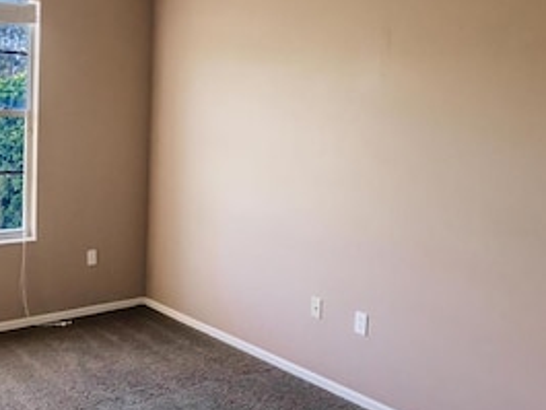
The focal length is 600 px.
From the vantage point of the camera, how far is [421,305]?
3107 millimetres

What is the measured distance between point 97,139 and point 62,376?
1.72 metres

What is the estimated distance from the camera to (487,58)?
280 cm

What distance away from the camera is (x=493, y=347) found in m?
2.89

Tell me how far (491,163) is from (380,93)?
64 cm

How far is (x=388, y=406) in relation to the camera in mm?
3271

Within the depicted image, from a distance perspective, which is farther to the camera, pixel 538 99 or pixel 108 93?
pixel 108 93

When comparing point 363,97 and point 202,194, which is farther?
point 202,194

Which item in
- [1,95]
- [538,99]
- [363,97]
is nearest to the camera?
[538,99]

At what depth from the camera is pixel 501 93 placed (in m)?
2.76

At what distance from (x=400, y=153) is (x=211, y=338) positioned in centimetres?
186

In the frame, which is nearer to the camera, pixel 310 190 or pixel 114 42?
pixel 310 190

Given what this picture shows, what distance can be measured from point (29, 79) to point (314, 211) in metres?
2.13

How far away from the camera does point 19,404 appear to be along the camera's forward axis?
297 centimetres

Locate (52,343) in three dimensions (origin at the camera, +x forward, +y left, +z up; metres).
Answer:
(3.79, 1.42, -0.88)

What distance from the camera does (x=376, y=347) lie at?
10.8ft

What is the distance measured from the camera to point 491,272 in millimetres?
2868

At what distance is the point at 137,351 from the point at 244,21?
7.20 ft

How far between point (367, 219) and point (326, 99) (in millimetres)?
684

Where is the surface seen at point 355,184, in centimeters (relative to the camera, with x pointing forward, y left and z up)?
(330, -41, 12)

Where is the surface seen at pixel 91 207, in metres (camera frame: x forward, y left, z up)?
(4.31, 1.34, -0.01)

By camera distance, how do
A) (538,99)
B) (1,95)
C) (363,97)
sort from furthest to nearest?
(1,95), (363,97), (538,99)

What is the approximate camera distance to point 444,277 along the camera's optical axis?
3018mm
